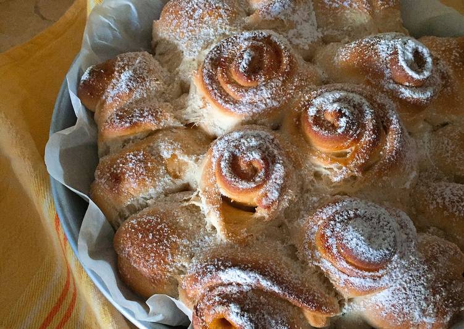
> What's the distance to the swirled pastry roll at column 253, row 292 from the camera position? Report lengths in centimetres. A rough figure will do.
42 centimetres
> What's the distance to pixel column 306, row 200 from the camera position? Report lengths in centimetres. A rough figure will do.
46 centimetres
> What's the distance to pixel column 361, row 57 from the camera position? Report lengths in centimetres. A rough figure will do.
50 centimetres
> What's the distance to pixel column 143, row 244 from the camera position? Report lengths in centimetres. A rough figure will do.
46 centimetres
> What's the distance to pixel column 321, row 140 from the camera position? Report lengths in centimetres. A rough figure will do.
46 centimetres
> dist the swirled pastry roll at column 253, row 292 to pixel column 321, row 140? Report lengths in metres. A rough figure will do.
0.11 metres
